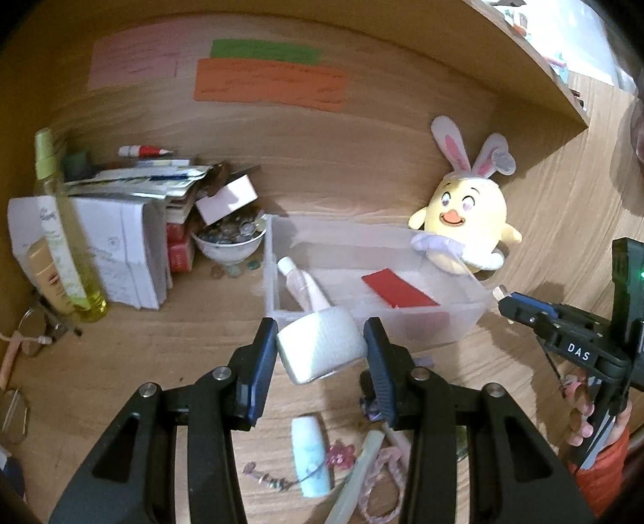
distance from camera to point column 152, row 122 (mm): 256
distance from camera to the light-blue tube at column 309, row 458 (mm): 155
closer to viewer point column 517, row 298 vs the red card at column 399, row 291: point column 517, row 298
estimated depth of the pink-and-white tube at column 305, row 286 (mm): 310
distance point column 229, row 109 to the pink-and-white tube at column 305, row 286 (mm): 258
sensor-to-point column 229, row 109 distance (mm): 285
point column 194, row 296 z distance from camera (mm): 283
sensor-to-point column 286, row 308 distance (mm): 292
